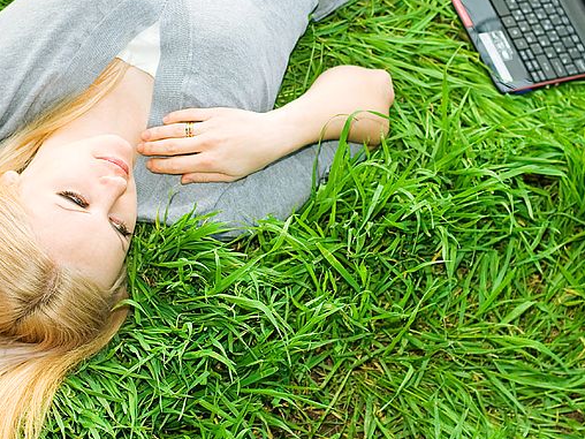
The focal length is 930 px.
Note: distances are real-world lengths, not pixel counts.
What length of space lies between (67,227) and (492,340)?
127 cm

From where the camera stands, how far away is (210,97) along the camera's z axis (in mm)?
2371

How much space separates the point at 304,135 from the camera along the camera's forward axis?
2.48 m

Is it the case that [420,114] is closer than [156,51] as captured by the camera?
No

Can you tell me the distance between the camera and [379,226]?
2562mm

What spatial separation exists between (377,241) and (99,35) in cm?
95

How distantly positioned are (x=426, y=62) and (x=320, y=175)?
0.58 metres

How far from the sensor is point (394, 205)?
2568mm

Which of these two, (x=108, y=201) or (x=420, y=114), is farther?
(x=420, y=114)

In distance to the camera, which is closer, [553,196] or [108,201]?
[108,201]

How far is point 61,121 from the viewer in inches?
89.9

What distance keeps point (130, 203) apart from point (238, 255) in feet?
1.22

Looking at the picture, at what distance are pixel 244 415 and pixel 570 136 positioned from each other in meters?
1.26

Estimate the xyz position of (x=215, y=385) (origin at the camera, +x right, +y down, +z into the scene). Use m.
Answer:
(-0.20, 0.43, 2.41)

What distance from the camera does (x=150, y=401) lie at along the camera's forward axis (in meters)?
2.38

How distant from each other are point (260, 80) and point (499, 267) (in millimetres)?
890

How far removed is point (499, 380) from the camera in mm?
2658

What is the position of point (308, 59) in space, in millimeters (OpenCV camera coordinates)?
(48, -491, 2819)

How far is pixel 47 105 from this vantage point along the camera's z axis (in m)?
2.31

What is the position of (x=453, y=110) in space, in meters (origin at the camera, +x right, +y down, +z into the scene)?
(0.49, -0.33, 2.81)

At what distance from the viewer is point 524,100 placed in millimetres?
2868
